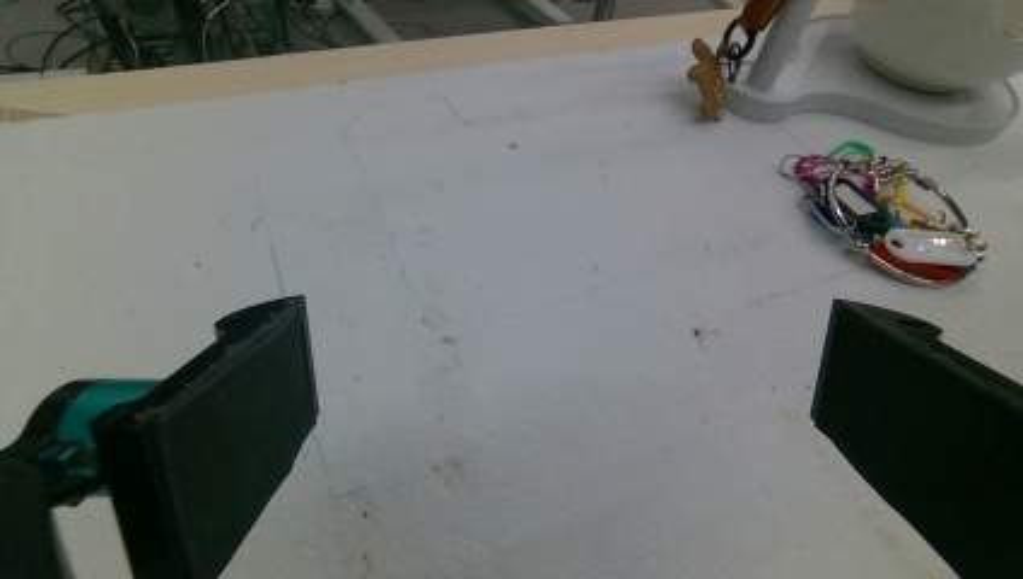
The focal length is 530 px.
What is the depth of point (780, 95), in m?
0.36
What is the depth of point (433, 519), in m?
0.18
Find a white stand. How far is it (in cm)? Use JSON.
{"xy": [821, 80], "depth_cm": 38.0}
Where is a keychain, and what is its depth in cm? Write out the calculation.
Pixel: (918, 242)
Endpoints: (817, 155), (969, 274)
Size in pixels = sqrt((969 - 817)^2 + (274 - 155)^2) = 193 px
Physical size ≈ 10.4 cm
Depth = focal length * physical size / size in pixels = 530 * 10.4 / 193 = 28.6 cm
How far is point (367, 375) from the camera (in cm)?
21.4
